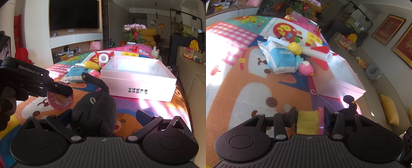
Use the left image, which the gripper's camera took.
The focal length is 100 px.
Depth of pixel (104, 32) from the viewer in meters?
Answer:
2.71 metres
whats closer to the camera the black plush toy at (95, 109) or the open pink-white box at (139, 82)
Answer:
The black plush toy
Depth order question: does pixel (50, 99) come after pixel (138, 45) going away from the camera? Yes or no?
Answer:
No
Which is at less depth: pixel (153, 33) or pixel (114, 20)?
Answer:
Pixel (153, 33)
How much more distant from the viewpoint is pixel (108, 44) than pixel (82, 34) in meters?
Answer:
1.02 metres
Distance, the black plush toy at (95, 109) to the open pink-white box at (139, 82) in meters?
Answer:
0.15 metres
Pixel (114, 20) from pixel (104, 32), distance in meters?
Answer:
1.08 metres
